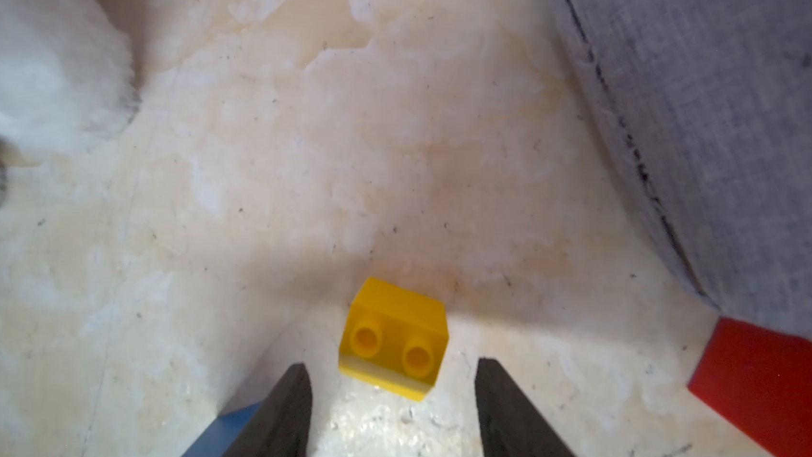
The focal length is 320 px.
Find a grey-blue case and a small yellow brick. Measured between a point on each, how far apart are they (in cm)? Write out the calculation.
Grey-blue case: pixel (705, 95), depth ≈ 8.4 cm
Small yellow brick: pixel (393, 340), depth ≈ 10.1 cm
Difference in the image plane ≈ 10.4 cm
Depth difference = 10.1 - 8.4 = 1.7 cm
Straight-line distance = √(difference in the image plane² + depth difference²) = √(10.4² + 1.7²) = 10.5 cm
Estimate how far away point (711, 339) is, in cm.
11.6
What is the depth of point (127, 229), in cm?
14.0
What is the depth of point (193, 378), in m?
0.140
